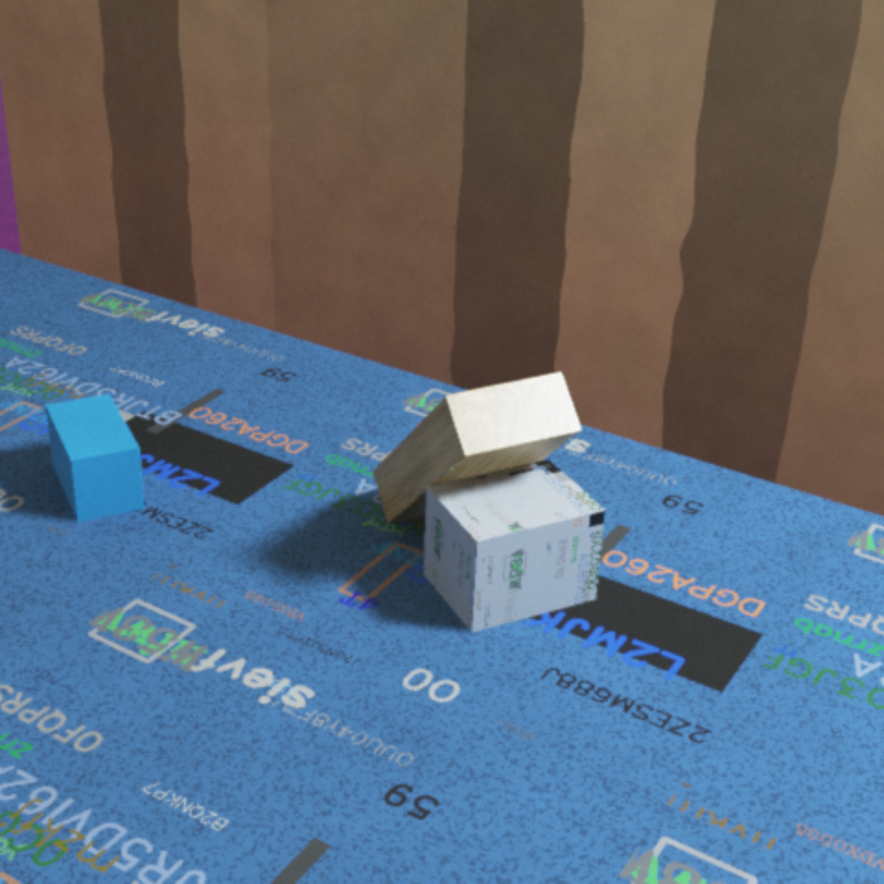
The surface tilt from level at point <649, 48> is 90 degrees.
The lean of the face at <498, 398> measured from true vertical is 46 degrees.
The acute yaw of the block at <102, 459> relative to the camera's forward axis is 26 degrees.
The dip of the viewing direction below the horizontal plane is 29 degrees.
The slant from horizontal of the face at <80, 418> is 0 degrees.
